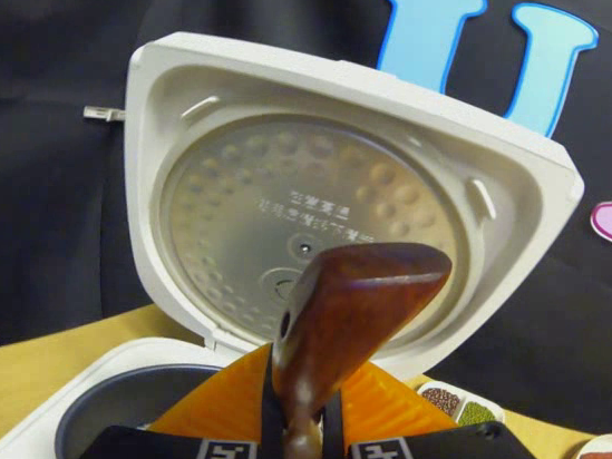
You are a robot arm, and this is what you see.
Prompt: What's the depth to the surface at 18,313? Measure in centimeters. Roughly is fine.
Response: Somewhere near 62 cm.

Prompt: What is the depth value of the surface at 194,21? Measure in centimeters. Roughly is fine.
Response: Close to 57 cm.

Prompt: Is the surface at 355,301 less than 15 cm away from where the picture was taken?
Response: Yep.

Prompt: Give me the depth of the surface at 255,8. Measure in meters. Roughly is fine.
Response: 0.52 m, roughly.

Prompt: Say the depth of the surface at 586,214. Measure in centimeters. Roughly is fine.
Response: About 41 cm.

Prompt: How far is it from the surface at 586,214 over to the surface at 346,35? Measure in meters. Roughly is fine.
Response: I'd say 0.49 m.

